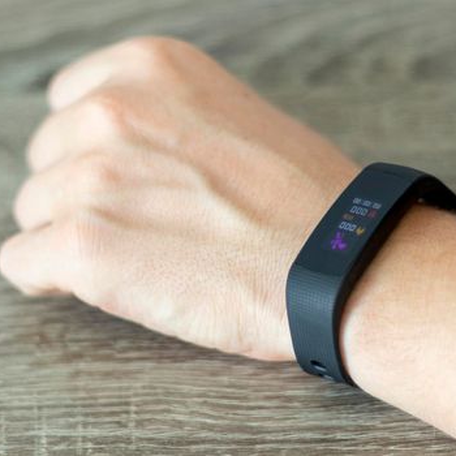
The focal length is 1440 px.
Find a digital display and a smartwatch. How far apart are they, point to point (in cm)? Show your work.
Digital display: at (352, 224), depth ~ 40.4 cm
Smartwatch: at (349, 257), depth ~ 39.6 cm
Difference in the image plane ~ 0.9 cm
Depth difference = 40.4 - 39.6 = 0.8 cm
Distance = sqrt(difference in the image plane**2 + depth difference**2) = sqrt(0.9**2 + 0.8**2) = 1.2 cm
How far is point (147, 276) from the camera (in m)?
0.422
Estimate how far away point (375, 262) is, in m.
0.404
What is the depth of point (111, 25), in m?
0.568
